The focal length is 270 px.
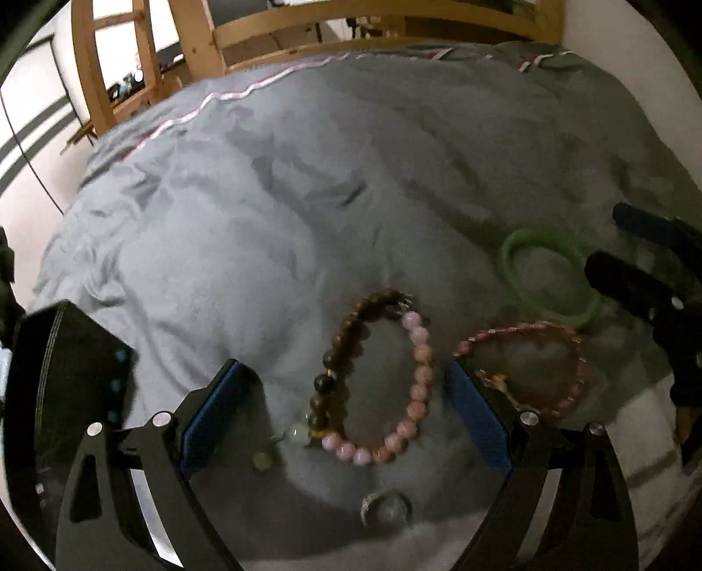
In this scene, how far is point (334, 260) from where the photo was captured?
125mm

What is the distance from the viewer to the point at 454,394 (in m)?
0.097

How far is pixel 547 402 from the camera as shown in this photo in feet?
0.314

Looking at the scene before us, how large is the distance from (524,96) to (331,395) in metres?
0.382

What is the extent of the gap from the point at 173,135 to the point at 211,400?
0.395m

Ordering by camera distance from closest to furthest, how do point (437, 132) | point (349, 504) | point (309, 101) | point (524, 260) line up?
point (349, 504)
point (524, 260)
point (437, 132)
point (309, 101)

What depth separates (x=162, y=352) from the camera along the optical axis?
0.381 feet

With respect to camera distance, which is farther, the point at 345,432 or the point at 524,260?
the point at 524,260

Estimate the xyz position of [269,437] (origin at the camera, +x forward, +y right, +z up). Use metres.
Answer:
(0.095, -0.032, -0.058)

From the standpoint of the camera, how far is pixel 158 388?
108 mm

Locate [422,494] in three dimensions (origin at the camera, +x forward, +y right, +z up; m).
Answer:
(0.089, 0.032, -0.086)

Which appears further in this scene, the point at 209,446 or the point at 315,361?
the point at 315,361

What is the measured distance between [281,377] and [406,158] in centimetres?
16.4

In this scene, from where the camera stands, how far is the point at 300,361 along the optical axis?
10.6 cm

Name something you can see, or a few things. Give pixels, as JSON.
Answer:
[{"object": "black jewelry box", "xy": [66, 395]}]

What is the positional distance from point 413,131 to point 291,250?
0.164m

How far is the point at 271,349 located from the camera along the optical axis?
0.355ft

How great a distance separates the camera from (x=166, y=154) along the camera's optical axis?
260 millimetres
